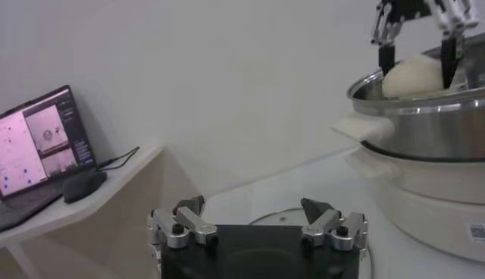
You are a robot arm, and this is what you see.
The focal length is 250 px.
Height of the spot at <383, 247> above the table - 0.0 centimetres
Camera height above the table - 32.0 centimetres
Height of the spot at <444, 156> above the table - 15.7 centimetres
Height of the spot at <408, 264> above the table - 0.0 centimetres
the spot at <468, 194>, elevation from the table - 10.8 centimetres
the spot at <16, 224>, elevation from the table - 20.2 centimetres
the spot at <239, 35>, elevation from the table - 38.9 centimetres
